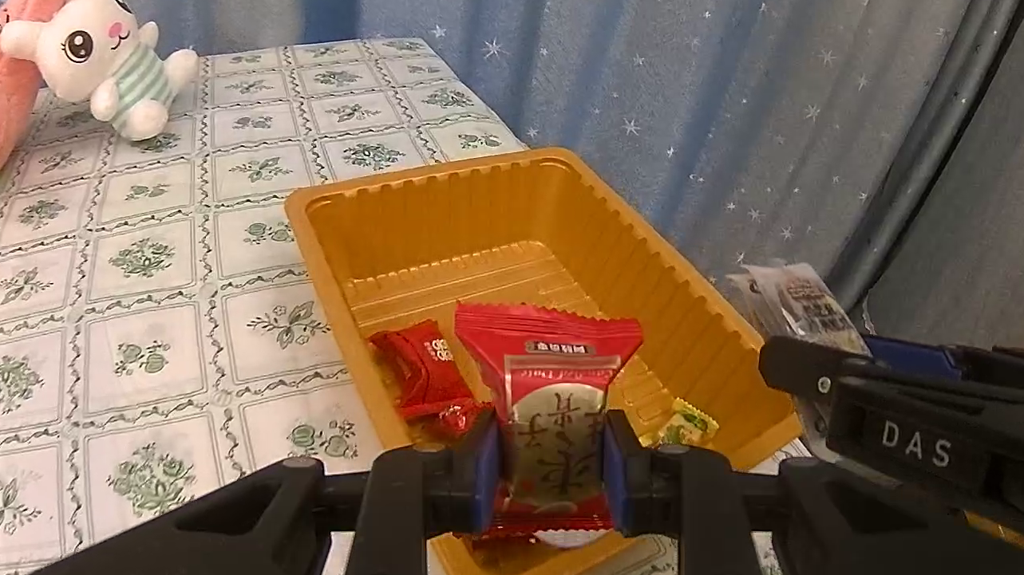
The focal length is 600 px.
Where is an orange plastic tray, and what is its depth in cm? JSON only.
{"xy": [444, 188], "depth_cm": 38.7}
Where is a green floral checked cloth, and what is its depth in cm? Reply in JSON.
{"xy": [132, 268], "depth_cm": 33.4}
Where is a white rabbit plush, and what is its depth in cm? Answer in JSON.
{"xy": [112, 57], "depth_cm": 38.2}
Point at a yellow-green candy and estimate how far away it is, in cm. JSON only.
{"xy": [689, 423], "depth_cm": 33.3}
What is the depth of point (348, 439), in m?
0.293
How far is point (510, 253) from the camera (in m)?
0.432
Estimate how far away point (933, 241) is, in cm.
97.3
